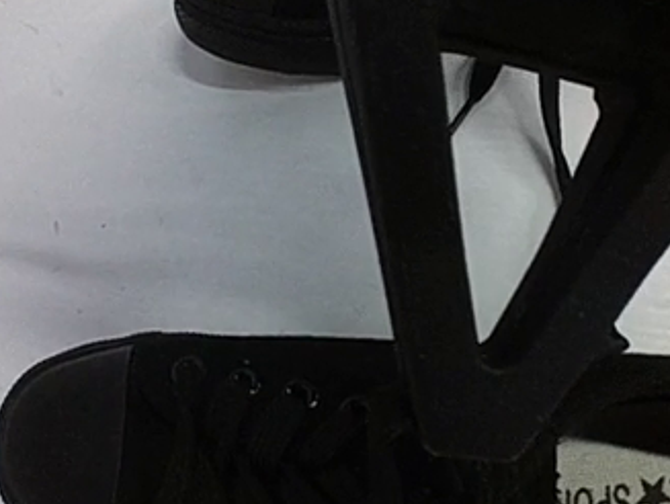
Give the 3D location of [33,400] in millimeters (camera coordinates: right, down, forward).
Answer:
(-90, 44, 191)

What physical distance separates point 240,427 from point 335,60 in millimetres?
155

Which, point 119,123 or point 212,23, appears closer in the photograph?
point 212,23

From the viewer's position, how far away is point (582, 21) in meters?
0.08

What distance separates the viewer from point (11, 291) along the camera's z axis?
0.27 meters

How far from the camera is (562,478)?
0.17 meters

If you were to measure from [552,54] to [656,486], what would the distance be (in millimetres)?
129

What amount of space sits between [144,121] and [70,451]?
16.0cm

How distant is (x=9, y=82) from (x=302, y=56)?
0.17 metres

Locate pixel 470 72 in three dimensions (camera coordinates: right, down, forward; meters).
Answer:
(0.053, -0.071, 0.265)

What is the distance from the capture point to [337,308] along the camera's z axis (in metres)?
0.23

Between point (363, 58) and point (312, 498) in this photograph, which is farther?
point (312, 498)

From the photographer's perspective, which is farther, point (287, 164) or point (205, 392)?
point (287, 164)

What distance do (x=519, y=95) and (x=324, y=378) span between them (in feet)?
0.47

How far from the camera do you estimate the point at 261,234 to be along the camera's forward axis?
251 millimetres

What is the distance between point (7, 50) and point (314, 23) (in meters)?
0.20

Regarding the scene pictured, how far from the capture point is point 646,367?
0.481ft

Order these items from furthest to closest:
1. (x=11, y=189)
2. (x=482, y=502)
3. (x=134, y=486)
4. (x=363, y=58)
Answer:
(x=11, y=189) > (x=134, y=486) > (x=482, y=502) > (x=363, y=58)

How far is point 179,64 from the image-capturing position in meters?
0.31

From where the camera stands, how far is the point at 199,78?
29.9cm

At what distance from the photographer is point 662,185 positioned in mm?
83

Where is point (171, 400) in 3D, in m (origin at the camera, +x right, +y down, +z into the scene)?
(-0.043, 0.039, 0.177)

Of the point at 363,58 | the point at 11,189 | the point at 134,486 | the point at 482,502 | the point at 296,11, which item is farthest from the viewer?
the point at 11,189
